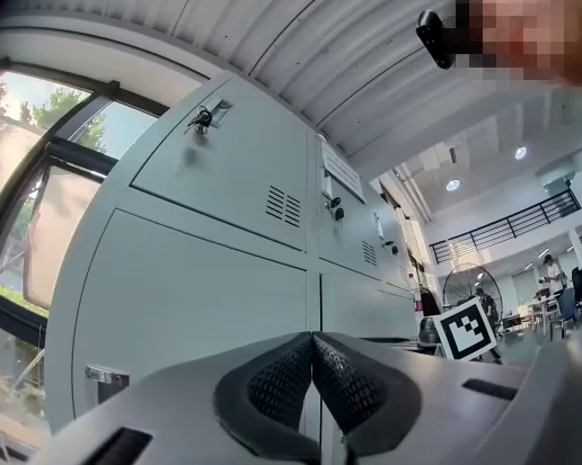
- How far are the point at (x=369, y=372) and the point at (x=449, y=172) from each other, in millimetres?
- 6477 mm
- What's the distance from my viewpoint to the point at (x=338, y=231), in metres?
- 0.380 m
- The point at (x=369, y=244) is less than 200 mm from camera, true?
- no
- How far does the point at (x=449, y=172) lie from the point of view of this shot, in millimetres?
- 3908 mm
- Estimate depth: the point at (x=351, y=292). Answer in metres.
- 0.323 m
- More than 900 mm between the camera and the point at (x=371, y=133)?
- yes
